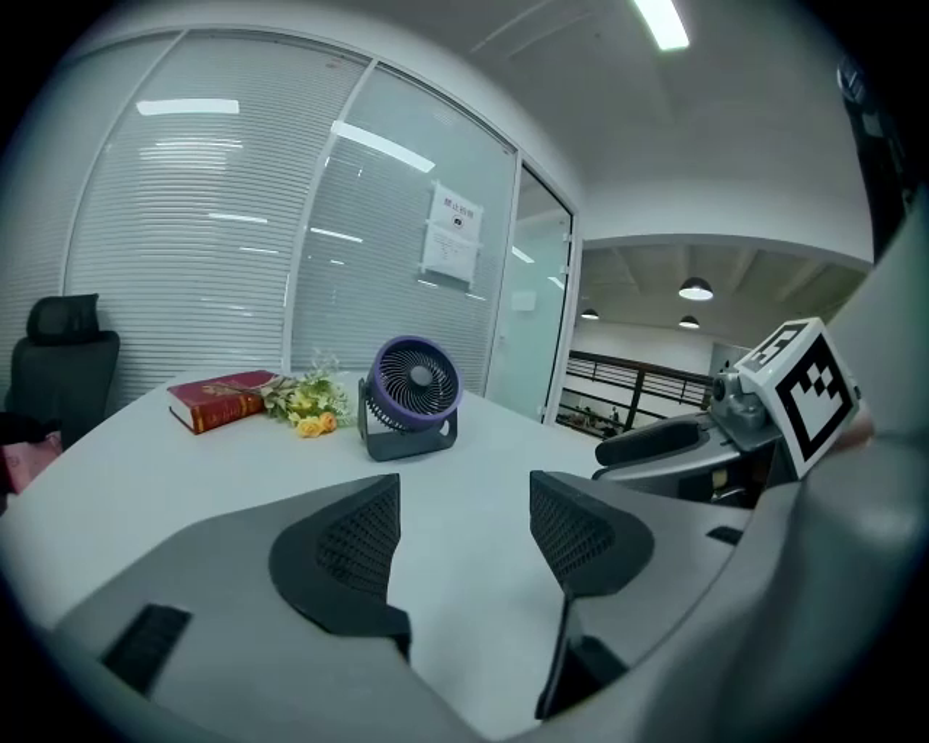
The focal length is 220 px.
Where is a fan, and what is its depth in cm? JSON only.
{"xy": [411, 391], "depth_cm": 33.3}
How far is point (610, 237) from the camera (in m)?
1.746
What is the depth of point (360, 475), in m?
0.272
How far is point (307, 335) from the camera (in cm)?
74.3
